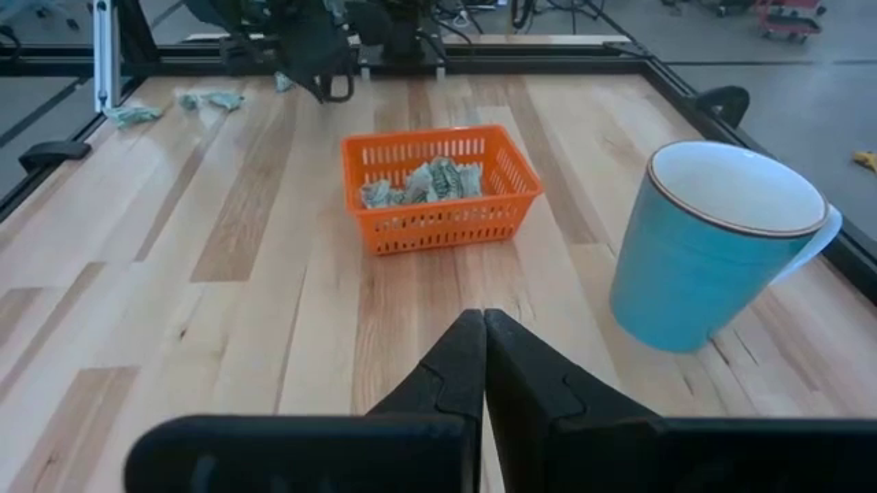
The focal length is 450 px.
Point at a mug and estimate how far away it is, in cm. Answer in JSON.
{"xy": [732, 223], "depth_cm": 22.7}
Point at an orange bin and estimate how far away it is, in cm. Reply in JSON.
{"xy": [406, 228], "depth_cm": 34.9}
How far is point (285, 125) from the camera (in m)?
0.525
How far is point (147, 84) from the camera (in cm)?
59.8
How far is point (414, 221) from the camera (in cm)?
34.3
